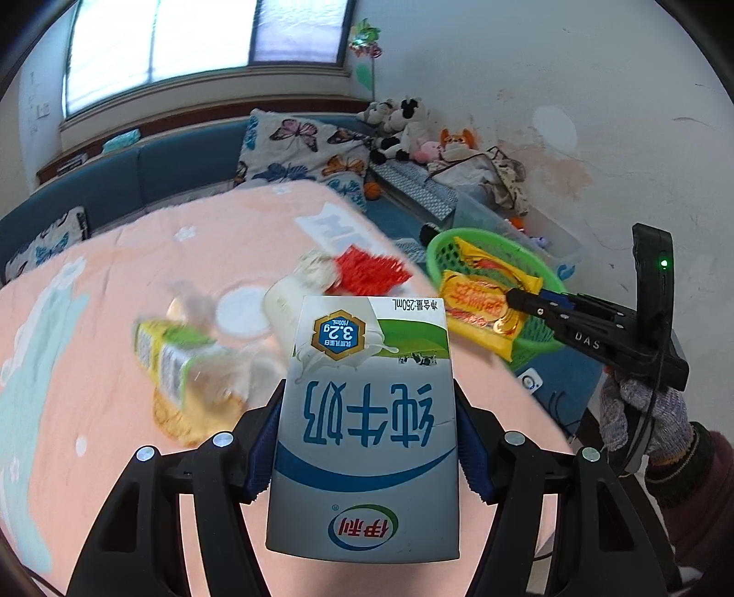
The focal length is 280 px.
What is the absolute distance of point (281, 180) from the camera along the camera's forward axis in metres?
1.023

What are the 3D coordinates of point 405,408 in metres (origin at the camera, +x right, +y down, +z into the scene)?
(0.013, 0.033, 0.093)

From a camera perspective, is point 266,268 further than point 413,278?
No

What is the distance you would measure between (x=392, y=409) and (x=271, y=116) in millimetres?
1254

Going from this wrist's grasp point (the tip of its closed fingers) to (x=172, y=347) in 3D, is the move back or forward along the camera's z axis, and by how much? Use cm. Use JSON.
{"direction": "forward", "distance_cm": 2.6}

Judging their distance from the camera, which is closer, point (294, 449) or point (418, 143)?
point (294, 449)

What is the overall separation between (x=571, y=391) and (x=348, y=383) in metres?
0.832

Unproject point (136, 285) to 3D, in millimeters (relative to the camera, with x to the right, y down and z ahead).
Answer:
(-309, -36, 285)

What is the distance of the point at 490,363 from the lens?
0.293m

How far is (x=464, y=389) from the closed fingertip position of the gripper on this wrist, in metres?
0.172

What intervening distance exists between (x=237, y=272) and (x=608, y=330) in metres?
0.386

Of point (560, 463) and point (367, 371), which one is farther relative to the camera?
point (367, 371)

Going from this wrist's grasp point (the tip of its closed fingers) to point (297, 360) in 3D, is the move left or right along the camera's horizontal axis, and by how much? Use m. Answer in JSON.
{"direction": "left", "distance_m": 0.026}

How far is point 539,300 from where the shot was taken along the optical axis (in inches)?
7.85

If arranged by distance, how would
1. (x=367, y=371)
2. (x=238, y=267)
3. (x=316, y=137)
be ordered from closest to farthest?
(x=367, y=371) → (x=238, y=267) → (x=316, y=137)

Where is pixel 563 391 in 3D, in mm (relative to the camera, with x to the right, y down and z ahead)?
(556, 225, 636)

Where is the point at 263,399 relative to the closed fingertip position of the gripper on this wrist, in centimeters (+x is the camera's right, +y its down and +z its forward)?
(-8.9, 4.1, 9.5)

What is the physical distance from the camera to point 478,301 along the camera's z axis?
24.2cm

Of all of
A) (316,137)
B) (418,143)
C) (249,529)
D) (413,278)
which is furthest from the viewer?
(418,143)

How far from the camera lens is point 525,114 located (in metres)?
0.743

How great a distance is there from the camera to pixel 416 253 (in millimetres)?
950

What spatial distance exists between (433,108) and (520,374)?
1239 mm

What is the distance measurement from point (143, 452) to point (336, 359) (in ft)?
0.255

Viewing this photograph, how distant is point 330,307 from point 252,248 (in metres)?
0.307

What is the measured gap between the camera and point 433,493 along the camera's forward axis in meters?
0.075

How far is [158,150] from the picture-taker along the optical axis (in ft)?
2.570

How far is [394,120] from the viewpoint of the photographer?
1.124 m
